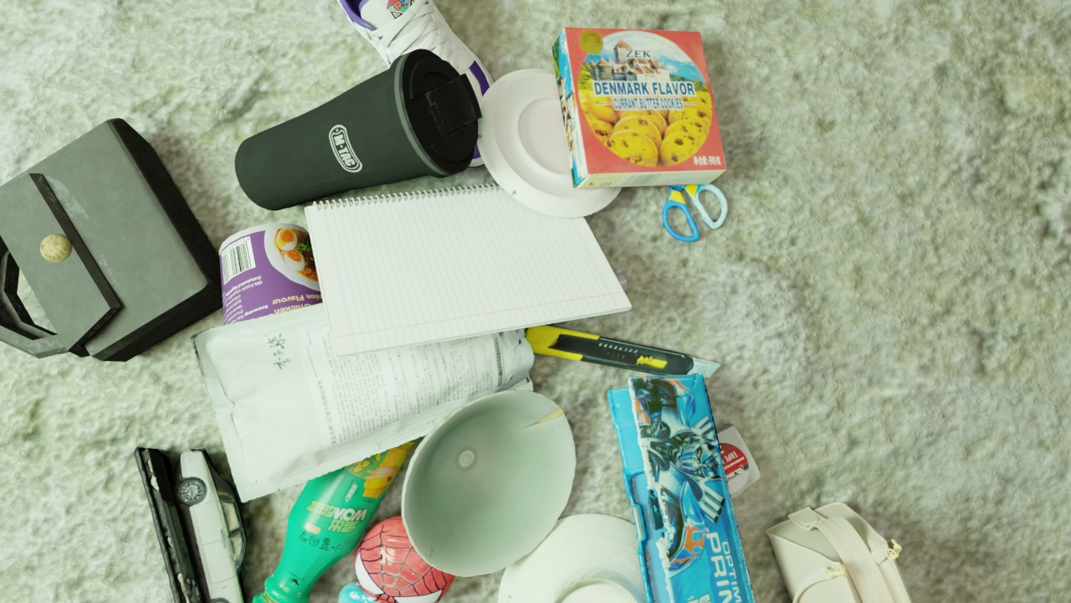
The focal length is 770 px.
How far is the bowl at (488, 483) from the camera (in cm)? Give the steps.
Opposite edges: (488, 395), (487, 574)
Real span across the view ≈ 16.3 cm
Span in pixels = sqrt((488 - 487)^2 + (574 - 395)^2) = 179 px
Distance = focal length * real span / span in pixels = 770 * 16.3 / 179 = 70.1 cm
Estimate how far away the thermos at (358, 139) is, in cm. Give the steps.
Opposite edges: (254, 203), (472, 86)
Real span across the view ≈ 22.1 cm
Span in pixels = sqrt((472 - 254)^2 + (203 - 86)^2) = 247 px
Distance = focal length * real span / span in pixels = 770 * 22.1 / 247 = 68.9 cm
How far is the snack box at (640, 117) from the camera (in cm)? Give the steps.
Opposite edges: (562, 108), (715, 108)
Real span across the view ≈ 14.3 cm
Span in pixels = 715 - 562 = 153 px
Distance = focal length * real span / span in pixels = 770 * 14.3 / 153 = 72.0 cm
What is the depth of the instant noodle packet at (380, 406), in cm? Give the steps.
Opposite edges: (216, 421), (521, 330)
Real span across the view ≈ 27.2 cm
Span in pixels = sqrt((521 - 216)^2 + (421 - 330)^2) = 318 px
Distance = focal length * real span / span in pixels = 770 * 27.2 / 318 = 65.9 cm
